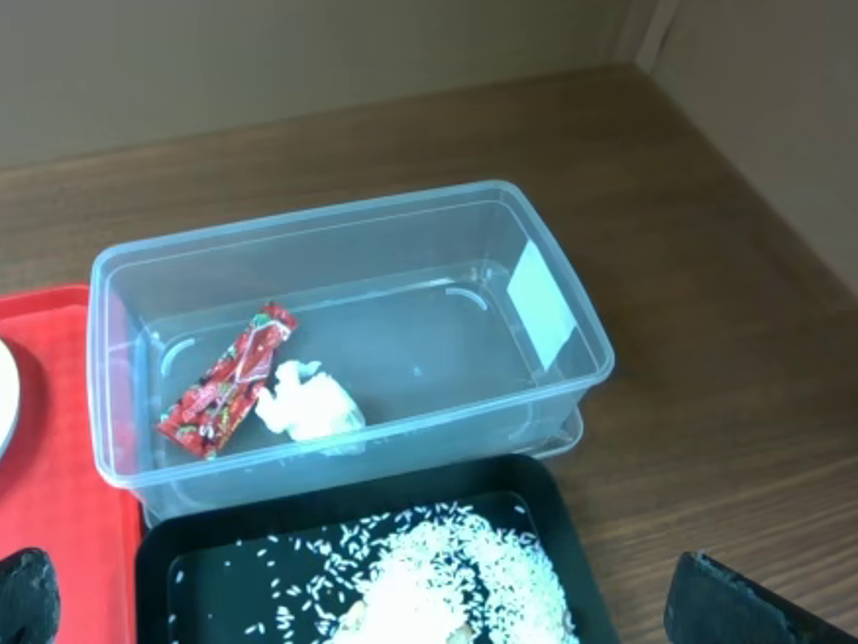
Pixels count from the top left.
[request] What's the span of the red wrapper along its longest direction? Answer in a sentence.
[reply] Taking its longest dimension, the red wrapper measures about 12.9 cm.
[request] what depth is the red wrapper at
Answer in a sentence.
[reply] Looking through the camera, the red wrapper is about 45.5 cm away.
